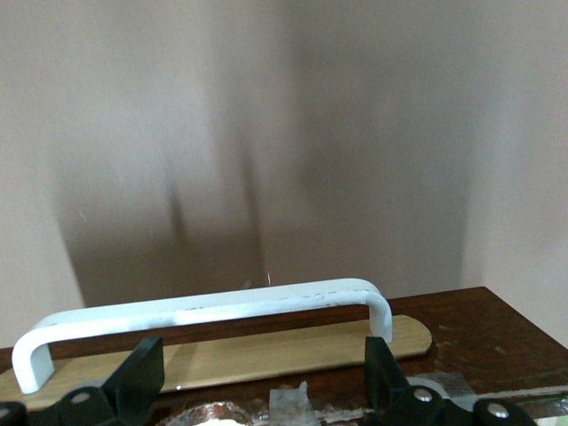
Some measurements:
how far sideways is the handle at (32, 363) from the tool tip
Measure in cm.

11.2 cm left to line up with the handle at (32, 363).

